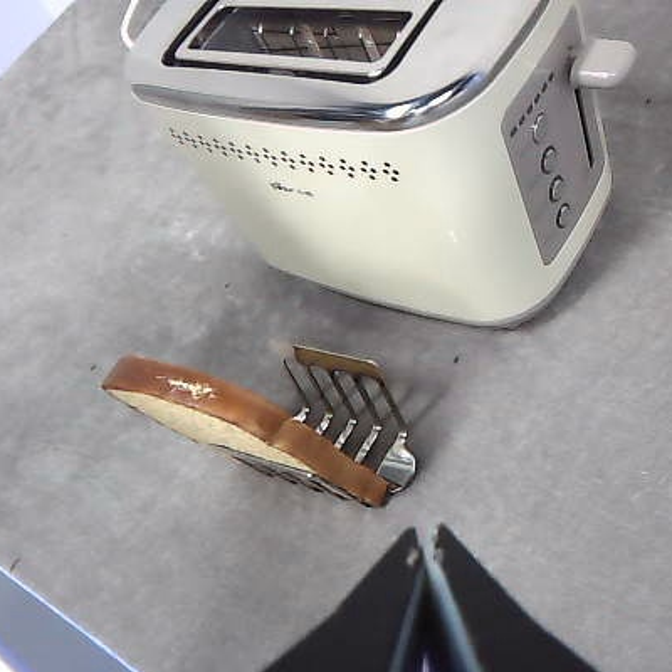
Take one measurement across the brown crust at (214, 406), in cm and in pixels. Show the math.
Actual size ~ 15.8 cm
Edges: (116, 363), (384, 480)
Size in the image = sqrt((384 - 116)**2 + (480 - 363)**2) = 292 px
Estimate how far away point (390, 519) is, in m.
0.440
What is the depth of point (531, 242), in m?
0.415
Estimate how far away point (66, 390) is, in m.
0.587
